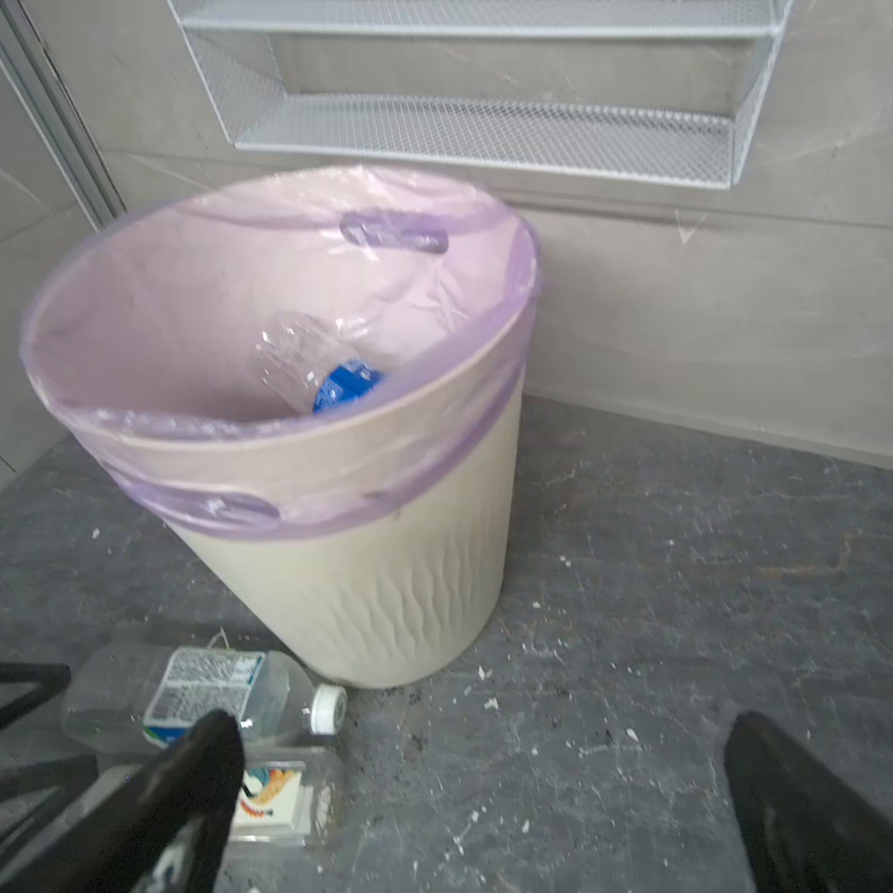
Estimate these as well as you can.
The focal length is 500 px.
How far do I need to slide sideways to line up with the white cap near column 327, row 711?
Left by 113 millimeters
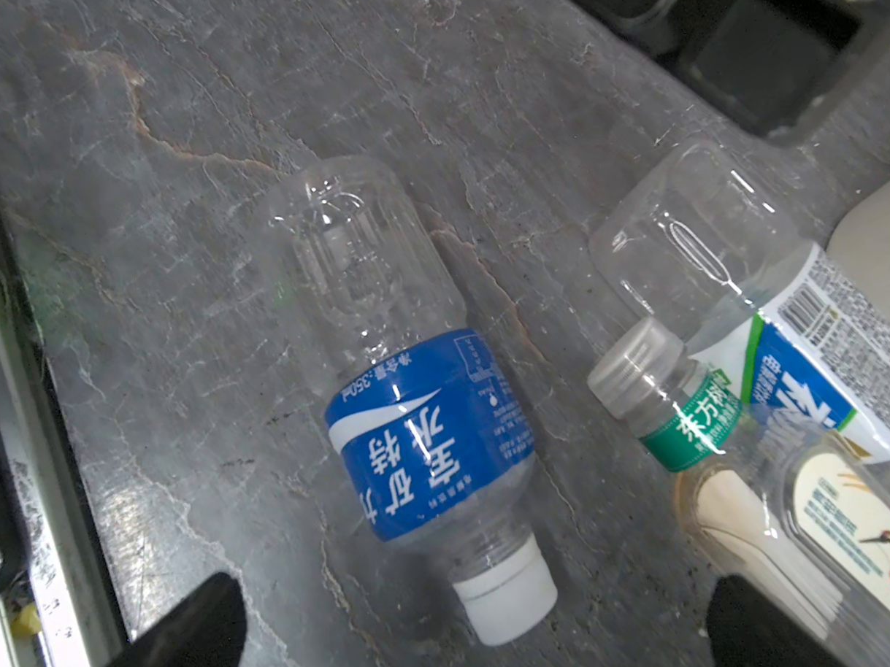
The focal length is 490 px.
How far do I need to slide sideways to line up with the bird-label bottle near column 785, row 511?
Right by 109 millimeters
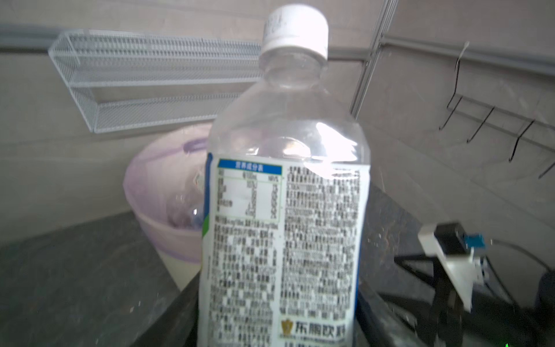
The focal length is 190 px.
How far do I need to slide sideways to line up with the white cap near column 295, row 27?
Right by 8 millimeters
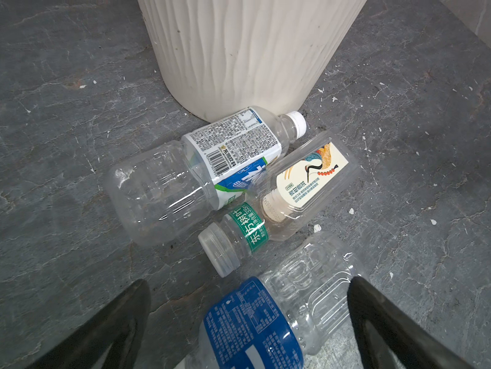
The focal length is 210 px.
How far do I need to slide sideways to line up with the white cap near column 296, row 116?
Right by 54 millimeters
